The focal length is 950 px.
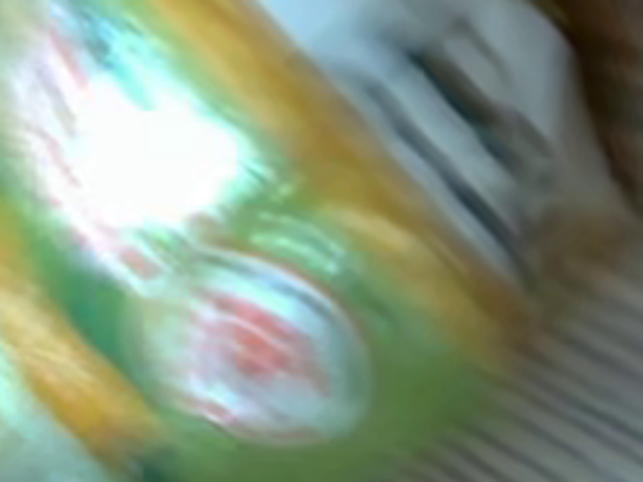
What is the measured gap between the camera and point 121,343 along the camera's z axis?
0.077 meters

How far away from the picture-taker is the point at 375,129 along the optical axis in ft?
0.230

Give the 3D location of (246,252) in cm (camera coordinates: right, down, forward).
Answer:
(-0.6, 0.1, 7.2)

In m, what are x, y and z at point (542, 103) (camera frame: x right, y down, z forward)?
(0.017, -0.011, 0.079)

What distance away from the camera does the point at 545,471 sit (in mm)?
107

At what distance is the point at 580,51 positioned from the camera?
9.7 centimetres

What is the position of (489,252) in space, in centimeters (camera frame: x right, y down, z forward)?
(1.2, 0.1, 7.1)

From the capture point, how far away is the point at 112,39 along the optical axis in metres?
0.073

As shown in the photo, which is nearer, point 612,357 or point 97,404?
point 97,404

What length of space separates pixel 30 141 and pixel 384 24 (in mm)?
30

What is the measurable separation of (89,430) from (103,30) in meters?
0.034

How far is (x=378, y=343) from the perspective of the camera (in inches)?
2.82

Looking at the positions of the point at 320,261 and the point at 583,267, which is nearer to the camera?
the point at 320,261

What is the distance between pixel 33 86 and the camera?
0.077 meters

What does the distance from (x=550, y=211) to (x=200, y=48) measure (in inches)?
1.24

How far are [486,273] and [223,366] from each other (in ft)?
0.071

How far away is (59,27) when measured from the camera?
2.95 inches

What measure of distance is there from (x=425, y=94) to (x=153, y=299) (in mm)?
26

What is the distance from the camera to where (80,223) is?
76 mm
